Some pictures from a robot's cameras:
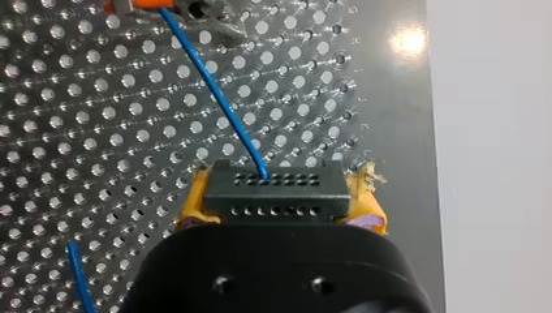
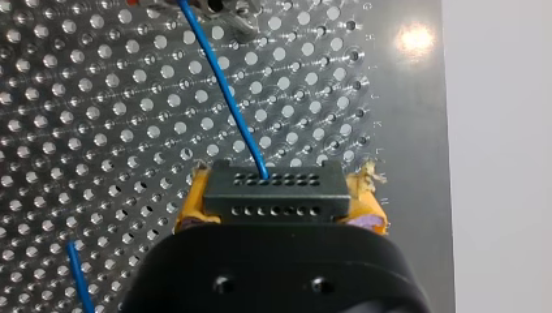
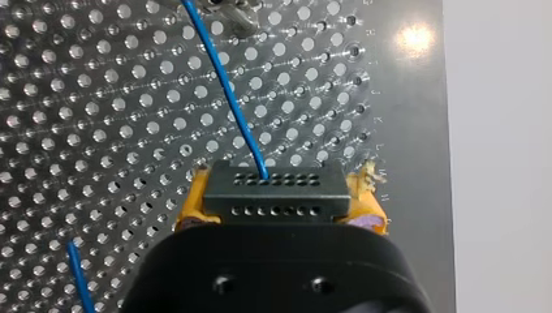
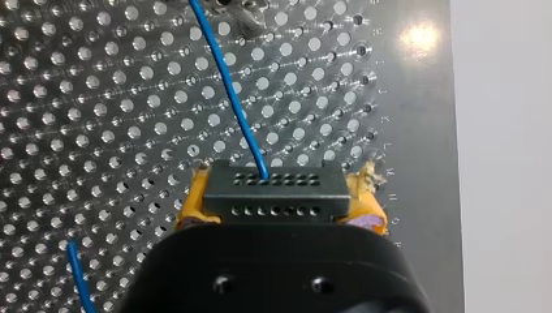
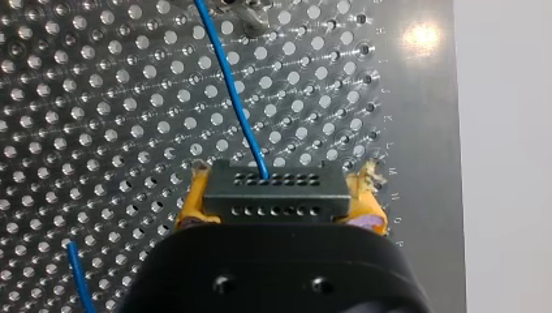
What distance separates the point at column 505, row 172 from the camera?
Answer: 13.2 inches
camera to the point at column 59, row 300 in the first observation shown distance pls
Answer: 13.0 inches
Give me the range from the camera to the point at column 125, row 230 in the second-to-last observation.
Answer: 12.4 inches
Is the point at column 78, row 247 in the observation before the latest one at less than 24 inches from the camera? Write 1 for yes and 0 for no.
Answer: 1
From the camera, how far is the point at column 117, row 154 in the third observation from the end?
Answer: 11.7 inches
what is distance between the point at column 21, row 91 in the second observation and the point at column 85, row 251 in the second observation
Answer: 5.1 inches
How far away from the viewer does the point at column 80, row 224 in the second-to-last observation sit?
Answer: 12.4 inches
